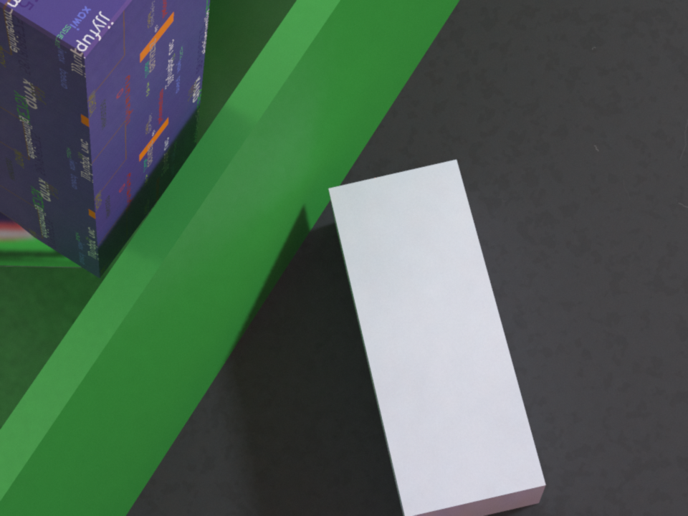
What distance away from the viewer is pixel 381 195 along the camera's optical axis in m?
0.51

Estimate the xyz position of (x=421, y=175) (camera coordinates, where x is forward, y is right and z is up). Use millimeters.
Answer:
(515, 30, 31)

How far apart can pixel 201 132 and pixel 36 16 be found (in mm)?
243

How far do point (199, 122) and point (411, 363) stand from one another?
0.488 ft

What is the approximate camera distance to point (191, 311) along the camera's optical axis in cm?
46.4

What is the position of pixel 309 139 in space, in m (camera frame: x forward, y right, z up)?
(0.489, -0.012, 0.043)

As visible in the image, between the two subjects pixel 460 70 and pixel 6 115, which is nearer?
pixel 6 115

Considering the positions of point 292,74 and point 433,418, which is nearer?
point 292,74

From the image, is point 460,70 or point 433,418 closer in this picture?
point 433,418

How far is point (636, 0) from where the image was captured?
1.886 ft

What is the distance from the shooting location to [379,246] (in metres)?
0.51

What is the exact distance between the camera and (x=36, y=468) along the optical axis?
0.41 metres

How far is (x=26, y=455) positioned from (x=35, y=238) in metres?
0.09

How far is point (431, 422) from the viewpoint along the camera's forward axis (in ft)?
1.58

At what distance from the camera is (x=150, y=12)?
0.34 meters

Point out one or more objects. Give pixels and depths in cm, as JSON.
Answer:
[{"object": "block", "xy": [436, 345], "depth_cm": 49.1}]

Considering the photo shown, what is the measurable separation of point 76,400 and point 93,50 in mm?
129

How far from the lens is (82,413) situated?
0.42 m
